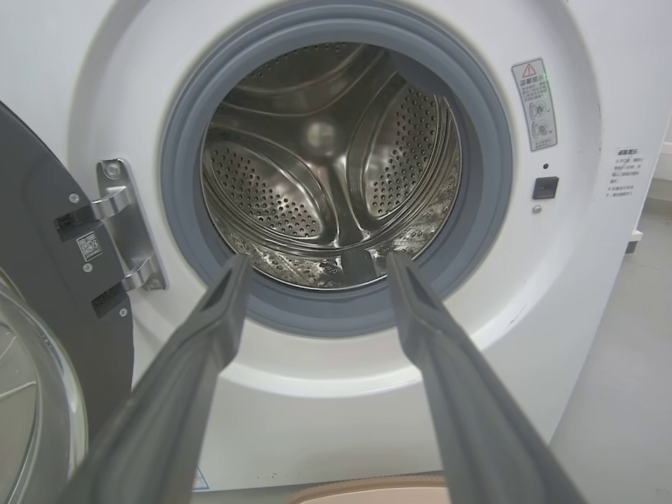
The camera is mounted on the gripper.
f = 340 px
The spot at <140, 358> is more remote from the camera than the spot at <514, 101> by 7.9 centimeters.
Between the spot at <323, 473> and the spot at <624, 355>, the object deeper in the scene is the spot at <624, 355>.
Along the camera's viewing axis, the spot at <465, 216> is 38.1 centimeters out.
Relative to the camera, the spot at <515, 379> sits at a depth of 45.1 centimeters.
The segment joining the spot at <465, 216> and the spot at <624, 355> has a length of 67.1 centimeters.
Seen from the camera, the spot at <97, 136> lies at a depth of 29.2 centimeters.
